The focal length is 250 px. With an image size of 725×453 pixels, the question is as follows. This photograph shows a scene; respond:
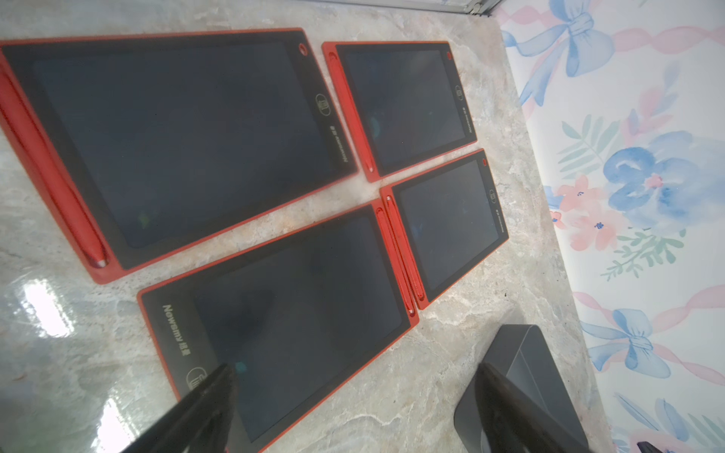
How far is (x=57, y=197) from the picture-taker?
155 millimetres

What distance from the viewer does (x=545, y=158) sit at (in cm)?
51.8

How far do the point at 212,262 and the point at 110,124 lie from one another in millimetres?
108

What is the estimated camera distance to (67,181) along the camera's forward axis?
0.157m

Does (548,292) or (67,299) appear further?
(548,292)

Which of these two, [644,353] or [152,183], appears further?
[644,353]

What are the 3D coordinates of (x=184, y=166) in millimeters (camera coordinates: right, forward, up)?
(-130, 190, 46)

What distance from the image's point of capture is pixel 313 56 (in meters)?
0.257

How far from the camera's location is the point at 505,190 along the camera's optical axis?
43.2cm

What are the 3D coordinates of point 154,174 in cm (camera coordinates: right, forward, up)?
(-14.4, 18.0, 3.8)

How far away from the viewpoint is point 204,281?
19.1 cm

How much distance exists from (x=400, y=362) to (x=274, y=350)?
0.144m

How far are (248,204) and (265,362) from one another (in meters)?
0.123

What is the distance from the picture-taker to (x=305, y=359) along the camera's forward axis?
0.226 meters

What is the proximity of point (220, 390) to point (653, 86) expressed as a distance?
636 millimetres

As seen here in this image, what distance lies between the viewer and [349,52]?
281 mm

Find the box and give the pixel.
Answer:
(522, 352)

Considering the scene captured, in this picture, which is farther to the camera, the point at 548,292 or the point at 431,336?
the point at 548,292
